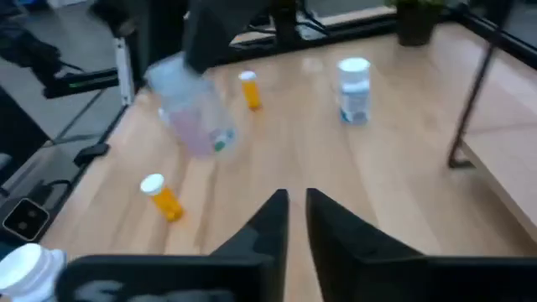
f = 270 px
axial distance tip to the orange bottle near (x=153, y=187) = 164 mm
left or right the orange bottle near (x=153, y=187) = left
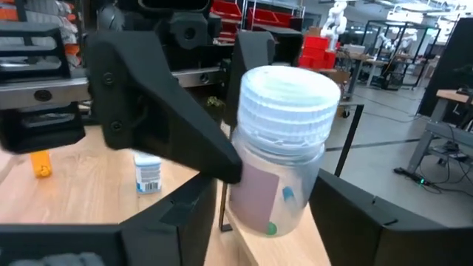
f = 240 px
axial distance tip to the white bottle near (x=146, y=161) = 223 mm
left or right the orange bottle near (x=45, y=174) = left
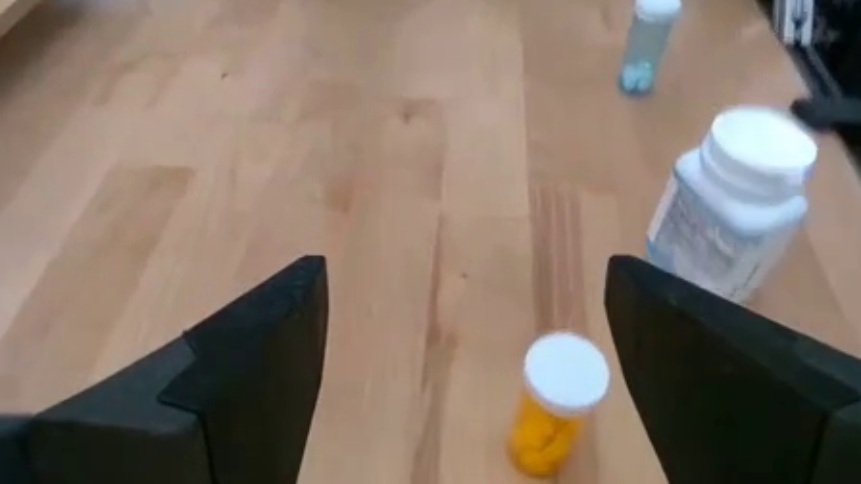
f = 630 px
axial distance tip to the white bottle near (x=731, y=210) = 130 mm
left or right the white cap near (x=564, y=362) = right
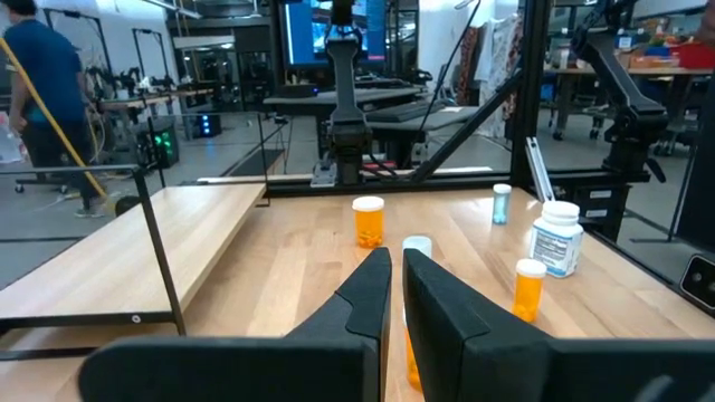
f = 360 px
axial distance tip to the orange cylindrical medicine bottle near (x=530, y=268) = 203 mm
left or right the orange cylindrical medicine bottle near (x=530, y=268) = right
